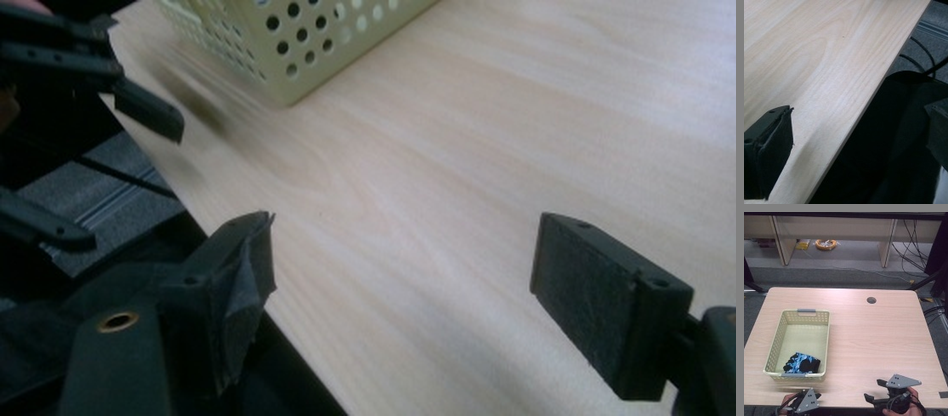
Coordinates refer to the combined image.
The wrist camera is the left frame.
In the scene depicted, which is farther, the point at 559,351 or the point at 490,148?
the point at 490,148

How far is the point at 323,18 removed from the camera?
0.233m

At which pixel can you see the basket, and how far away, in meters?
[295,38], 0.225 meters

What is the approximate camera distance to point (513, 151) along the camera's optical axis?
0.192 meters

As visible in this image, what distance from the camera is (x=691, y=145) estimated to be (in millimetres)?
172

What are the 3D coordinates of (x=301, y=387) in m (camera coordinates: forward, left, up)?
(0.267, 0.047, -0.128)

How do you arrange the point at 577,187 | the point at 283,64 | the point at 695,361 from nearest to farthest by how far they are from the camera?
the point at 695,361 → the point at 577,187 → the point at 283,64

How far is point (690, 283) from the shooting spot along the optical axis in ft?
0.456

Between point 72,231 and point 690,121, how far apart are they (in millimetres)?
294

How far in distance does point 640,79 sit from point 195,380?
244 millimetres

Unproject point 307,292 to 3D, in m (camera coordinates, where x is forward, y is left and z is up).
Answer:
(0.173, 0.027, -0.039)

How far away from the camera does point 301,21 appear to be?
22.1 cm

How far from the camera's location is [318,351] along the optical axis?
156 mm

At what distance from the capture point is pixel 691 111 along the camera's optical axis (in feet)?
0.597

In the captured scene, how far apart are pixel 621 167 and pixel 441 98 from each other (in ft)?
0.335

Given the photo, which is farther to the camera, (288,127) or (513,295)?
(288,127)

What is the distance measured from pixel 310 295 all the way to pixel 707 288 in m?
0.155

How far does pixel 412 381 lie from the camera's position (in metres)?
0.141
